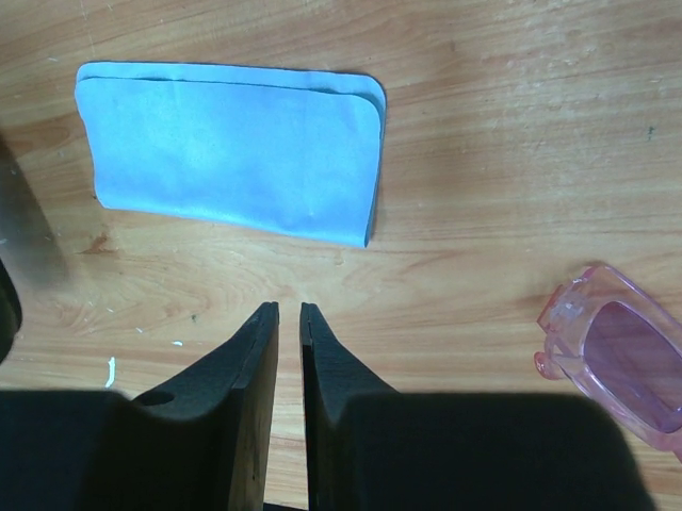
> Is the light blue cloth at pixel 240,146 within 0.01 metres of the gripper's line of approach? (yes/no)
No.
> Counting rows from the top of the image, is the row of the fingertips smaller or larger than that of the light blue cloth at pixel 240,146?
Larger.
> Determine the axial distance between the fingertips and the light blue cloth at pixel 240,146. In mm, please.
79 millimetres.
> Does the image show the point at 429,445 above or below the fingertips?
Below.
